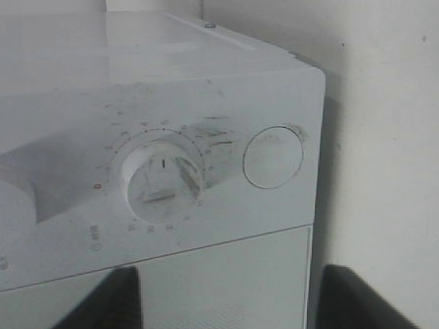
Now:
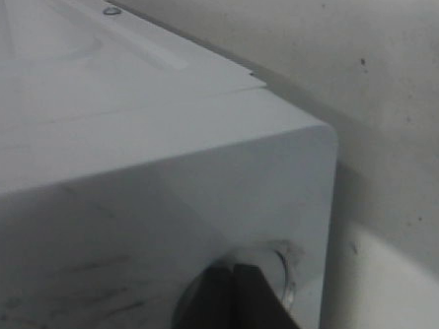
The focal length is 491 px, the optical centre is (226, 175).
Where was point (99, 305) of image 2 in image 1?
[214, 138]
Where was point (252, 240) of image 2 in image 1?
[282, 122]
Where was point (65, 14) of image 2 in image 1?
[182, 26]
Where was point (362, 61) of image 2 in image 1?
[343, 44]
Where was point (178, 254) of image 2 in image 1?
[248, 121]
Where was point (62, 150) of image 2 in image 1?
[204, 71]
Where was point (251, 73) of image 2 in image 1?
[288, 52]
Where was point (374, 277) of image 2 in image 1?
[347, 159]
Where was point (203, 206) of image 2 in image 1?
[260, 100]
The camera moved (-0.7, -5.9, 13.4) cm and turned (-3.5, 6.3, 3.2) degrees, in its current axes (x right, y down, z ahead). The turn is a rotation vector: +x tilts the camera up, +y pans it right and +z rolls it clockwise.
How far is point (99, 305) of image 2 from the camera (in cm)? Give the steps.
Same point in image 1: (214, 138)
Lens distortion: small
Without the rotation = (214, 138) rotated by (3.5, -6.3, -3.2) degrees = (156, 109)
Parallax in y = 109 - 305 = -196 px
Pixels from centre = 109 - 175 = -66 px
Depth = (focal length × move down - pixels from centre × move ahead) / parallax = (491 × (-5.9) - (-66) × 13.4) / (-196) = (-2896.9 - (-884.4)) / (-196) = -2012.5 / (-196) = 10.3 cm
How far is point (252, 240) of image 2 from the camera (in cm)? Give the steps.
Same point in image 1: (282, 122)
Lens distortion: small
Without the rotation = (282, 122) rotated by (3.5, -6.3, -3.2) degrees = (224, 90)
Parallax in y = 90 - 240 = -150 px
Pixels from centre = 90 - 175 = -85 px
Depth = (focal length × move down - pixels from centre × move ahead) / parallax = (491 × (-5.9) - (-85) × 13.4) / (-150) = (-2896.9 - (-1139)) / (-150) = -1757.9 / (-150) = 11.7 cm
